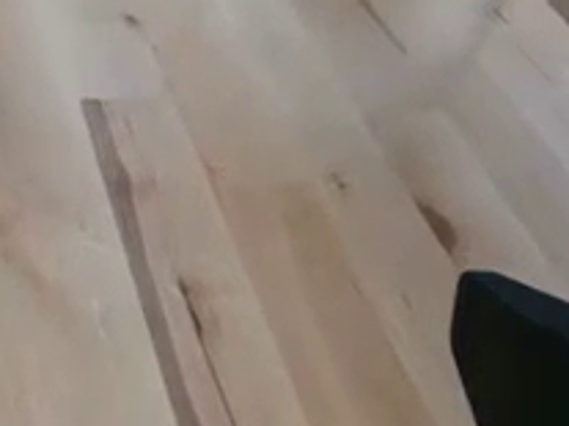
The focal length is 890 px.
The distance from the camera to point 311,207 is 0.379m.
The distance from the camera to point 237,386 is 0.308m.
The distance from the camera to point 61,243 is 0.325m.
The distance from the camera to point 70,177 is 0.349m.
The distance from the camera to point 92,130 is 0.372m.
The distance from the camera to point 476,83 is 0.478m.
